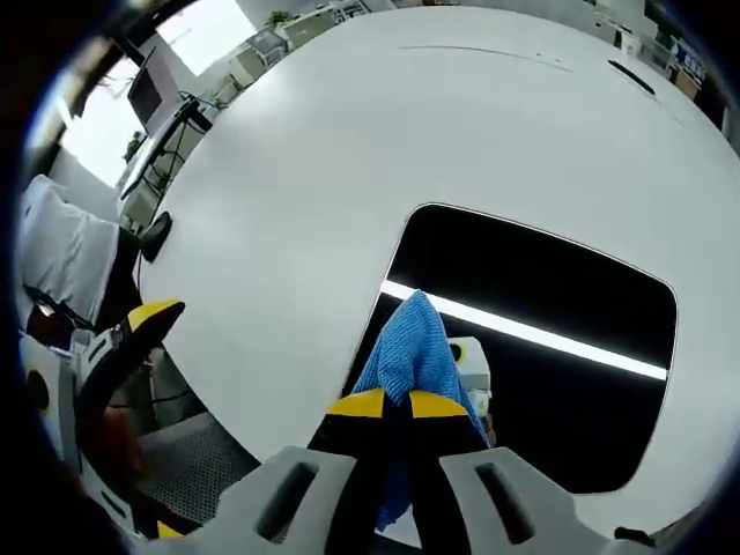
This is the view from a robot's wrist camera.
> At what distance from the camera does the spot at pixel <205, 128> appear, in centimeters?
It's roughly 52.7 centimeters from the lens.
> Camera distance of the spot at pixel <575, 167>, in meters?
Maybe 0.145 meters.
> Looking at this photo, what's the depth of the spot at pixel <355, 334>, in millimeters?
Estimated at 155 millimeters.
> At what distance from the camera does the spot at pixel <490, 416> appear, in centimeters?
Estimated at 11.3 centimeters.
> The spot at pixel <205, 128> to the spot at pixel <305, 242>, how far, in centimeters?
I'd say 78.6 centimeters.
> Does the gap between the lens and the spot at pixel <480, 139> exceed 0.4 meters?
No.
